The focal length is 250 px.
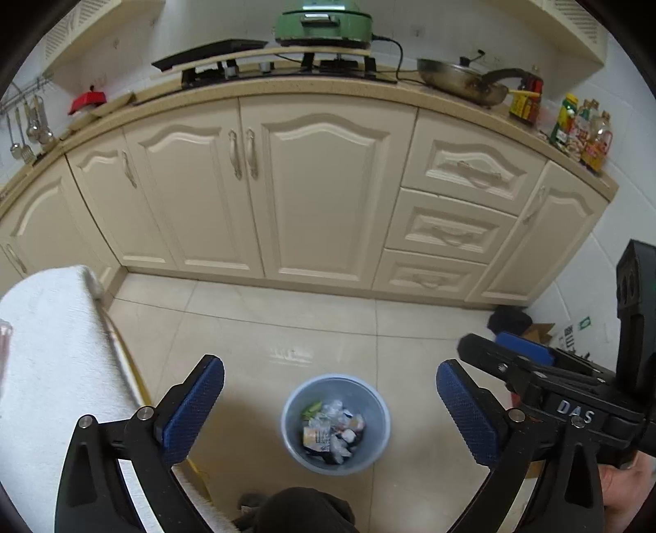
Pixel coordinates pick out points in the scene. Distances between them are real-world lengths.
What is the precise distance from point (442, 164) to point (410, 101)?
0.152m

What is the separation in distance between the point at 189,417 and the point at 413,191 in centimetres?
56.5

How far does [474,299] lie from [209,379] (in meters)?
0.890

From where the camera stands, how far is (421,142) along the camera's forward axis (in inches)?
16.81

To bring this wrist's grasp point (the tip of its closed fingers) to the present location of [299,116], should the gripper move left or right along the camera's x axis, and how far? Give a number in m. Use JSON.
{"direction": "left", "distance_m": 0.056}

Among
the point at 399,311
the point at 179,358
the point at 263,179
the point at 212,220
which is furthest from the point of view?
the point at 399,311

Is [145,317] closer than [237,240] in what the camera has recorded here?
No

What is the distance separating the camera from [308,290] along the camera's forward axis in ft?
2.981

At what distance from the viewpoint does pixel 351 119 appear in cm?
40.7

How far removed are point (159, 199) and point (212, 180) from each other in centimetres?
19.2

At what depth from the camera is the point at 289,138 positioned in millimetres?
449

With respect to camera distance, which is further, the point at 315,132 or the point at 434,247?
the point at 434,247

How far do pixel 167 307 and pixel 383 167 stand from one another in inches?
35.57

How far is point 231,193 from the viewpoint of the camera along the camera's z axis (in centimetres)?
56.0

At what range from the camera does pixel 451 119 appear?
1.225 ft

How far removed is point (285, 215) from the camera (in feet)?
1.996

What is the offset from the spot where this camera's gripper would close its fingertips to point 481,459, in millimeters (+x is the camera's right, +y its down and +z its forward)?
(51, 22, -69)

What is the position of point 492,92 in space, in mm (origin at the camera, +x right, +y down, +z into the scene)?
(410, -493, 414)

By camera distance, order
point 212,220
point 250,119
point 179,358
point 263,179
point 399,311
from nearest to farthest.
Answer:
point 250,119 < point 263,179 < point 212,220 < point 179,358 < point 399,311

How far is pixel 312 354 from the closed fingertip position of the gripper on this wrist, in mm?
726

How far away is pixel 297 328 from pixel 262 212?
432 millimetres

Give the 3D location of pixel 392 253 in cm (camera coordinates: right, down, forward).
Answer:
(16.8, -9.3, 67.5)

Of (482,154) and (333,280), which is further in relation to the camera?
(333,280)

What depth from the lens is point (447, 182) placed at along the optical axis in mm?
489

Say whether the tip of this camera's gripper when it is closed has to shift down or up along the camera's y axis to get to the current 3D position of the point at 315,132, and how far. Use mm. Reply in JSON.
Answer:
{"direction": "up", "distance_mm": 332}

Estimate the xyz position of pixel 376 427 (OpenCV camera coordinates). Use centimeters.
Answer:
(11.6, 33.8, 56.5)

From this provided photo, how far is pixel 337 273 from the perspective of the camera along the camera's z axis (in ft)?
2.499
